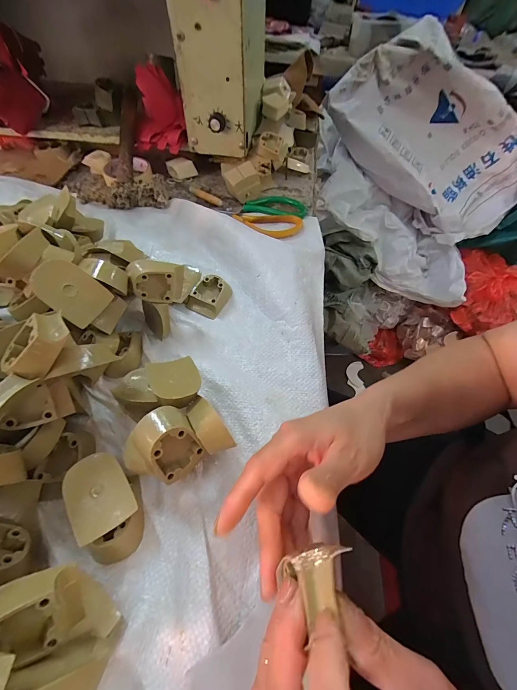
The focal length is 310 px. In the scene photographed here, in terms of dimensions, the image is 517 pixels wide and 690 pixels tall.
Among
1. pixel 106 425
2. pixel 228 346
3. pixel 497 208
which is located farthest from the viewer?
pixel 497 208

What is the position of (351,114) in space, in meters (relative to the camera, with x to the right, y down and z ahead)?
(0.263, -0.656, 0.875)

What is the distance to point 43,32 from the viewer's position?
647 millimetres

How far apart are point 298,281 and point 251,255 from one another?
6.9 centimetres

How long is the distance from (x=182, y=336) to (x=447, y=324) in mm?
1007

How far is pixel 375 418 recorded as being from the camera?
0.219m

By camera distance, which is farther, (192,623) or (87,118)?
(87,118)

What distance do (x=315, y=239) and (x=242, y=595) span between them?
17.05 inches

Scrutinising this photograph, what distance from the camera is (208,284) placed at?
1.254 feet

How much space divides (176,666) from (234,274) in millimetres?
362

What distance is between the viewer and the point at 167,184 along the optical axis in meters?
0.569

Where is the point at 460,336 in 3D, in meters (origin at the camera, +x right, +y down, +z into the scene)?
(0.675, -0.030, 1.031)

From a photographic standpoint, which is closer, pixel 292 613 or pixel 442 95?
pixel 292 613

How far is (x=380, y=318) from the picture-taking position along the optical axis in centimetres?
110.6

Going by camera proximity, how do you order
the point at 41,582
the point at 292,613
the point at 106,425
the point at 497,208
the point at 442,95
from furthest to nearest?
the point at 497,208
the point at 442,95
the point at 106,425
the point at 41,582
the point at 292,613

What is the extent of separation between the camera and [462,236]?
99.3cm

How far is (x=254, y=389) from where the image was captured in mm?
309

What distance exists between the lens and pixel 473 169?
3.446 ft

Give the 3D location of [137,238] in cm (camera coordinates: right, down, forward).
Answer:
(-17.5, -15.4, 44.6)

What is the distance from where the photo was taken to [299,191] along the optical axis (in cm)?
55.3

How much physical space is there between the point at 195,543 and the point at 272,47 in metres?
1.502

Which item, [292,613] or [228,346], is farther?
[228,346]

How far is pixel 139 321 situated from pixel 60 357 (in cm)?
14.8
